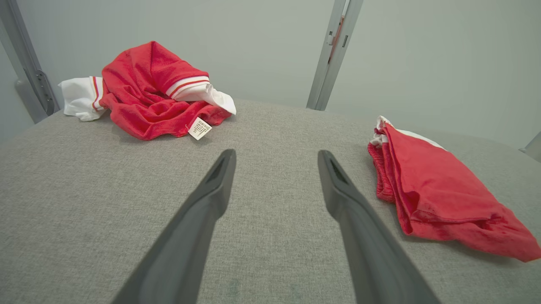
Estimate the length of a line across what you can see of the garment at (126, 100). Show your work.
Real span: about 20.2 cm
Endpoints: (76, 116), (208, 75)
Apparent span = sqrt((208 - 76)^2 + (116 - 75)^2) = 138 px
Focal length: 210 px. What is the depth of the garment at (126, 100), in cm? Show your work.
Distance from the camera = focal length * real span / apparent span = 210 * 20.2 / 138 = 30.7 cm
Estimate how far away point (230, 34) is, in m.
0.640
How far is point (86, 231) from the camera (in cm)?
17.2
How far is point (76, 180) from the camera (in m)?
0.210
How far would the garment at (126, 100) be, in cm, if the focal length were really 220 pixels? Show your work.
Distance from the camera = focal length * real span / apparent span = 220 * 20.2 / 138 = 32.2 cm
